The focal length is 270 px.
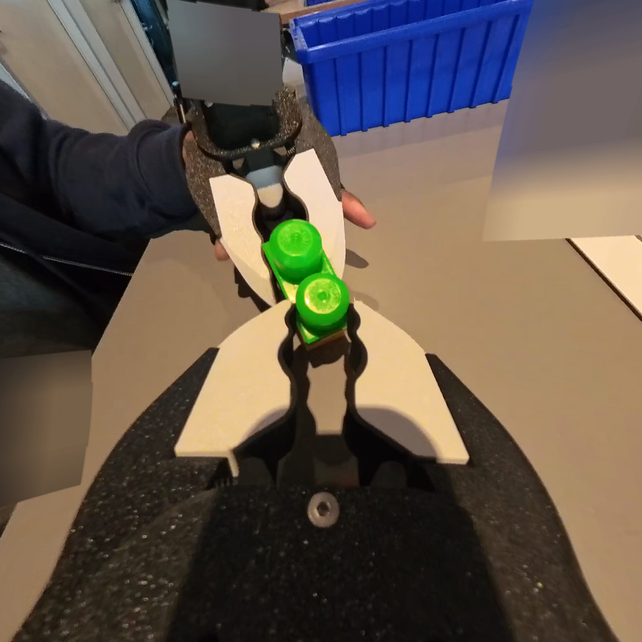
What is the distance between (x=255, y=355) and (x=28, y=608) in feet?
0.618

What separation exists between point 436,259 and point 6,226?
35.2 cm

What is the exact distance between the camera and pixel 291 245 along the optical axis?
13.5 centimetres

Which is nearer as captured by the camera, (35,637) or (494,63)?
(35,637)

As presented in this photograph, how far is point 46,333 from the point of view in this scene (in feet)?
0.727

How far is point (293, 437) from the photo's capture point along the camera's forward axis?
0.079 metres

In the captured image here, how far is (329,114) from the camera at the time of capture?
0.384 metres

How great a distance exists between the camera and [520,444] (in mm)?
147

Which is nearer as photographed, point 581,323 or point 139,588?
point 139,588

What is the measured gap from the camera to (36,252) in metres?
0.233

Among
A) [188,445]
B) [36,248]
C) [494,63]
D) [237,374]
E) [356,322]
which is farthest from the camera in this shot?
[494,63]

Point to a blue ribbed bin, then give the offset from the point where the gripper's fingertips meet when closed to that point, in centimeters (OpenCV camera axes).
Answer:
(410, 69), offset (11.5, -31.8, 20.5)

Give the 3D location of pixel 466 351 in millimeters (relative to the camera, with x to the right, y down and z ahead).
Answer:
(99, 21, 183)

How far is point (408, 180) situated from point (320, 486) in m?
0.318

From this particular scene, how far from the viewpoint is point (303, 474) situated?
15.4cm

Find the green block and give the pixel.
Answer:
(305, 278)

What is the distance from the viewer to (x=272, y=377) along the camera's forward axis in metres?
0.083

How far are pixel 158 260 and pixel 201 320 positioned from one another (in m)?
0.114

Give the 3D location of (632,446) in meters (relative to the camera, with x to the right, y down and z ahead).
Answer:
(0.161, 0.065, 0.140)
